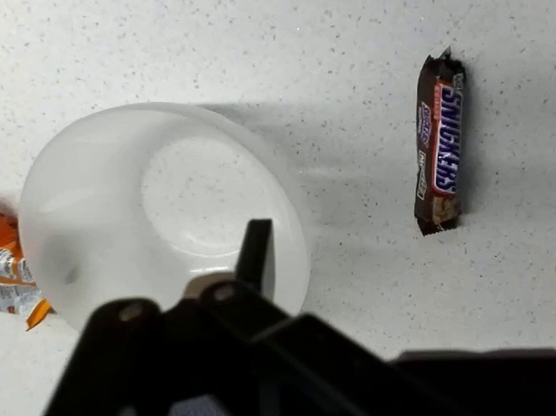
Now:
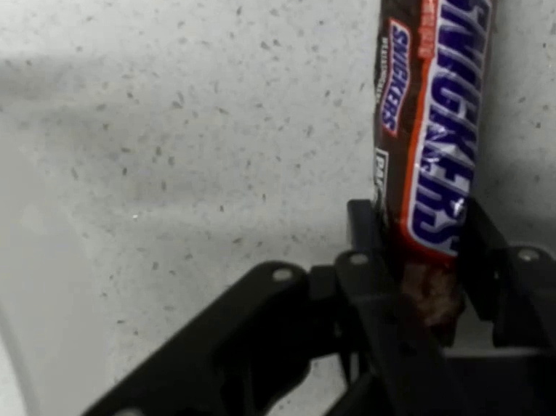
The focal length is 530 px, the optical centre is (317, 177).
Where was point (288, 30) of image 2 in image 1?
[375, 96]
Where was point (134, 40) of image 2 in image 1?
[306, 97]
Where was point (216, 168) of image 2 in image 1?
[339, 153]
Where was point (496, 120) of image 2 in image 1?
[464, 139]
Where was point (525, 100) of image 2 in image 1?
[477, 131]
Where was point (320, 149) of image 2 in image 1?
[385, 147]
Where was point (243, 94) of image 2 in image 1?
[353, 122]
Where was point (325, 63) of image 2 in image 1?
[391, 111]
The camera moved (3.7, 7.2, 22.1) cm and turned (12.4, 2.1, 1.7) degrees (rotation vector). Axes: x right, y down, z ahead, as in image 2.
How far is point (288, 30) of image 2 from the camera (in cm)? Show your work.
In image 1: (375, 96)
Lens distortion: small
Without the rotation = (375, 96) rotated by (-12.4, -2.1, -1.7) degrees = (354, 210)
Disparity in y = 210 − 30 = 180 px
Pixels from centre = 210 − 177 = 33 px
Depth = (focal length × move down − pixels from centre × move ahead) / disparity = (530 × 7.2 − 33 × 22.1) / 180 = (3816 − 729.3) / 180 = 3086.7 / 180 = 17.1 cm
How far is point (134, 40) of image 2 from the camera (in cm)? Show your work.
In image 1: (306, 97)
Lens distortion: small
Without the rotation = (306, 97) rotated by (-12.4, -2.1, -1.7) degrees = (286, 213)
Disparity in y = 213 − 40 = 173 px
Pixels from centre = 213 − 177 = 36 px
Depth = (focal length × move down − pixels from centre × move ahead) / disparity = (530 × 7.2 − 36 × 22.1) / 173 = (3816 − 795.6) / 173 = 3020.4 / 173 = 17.5 cm
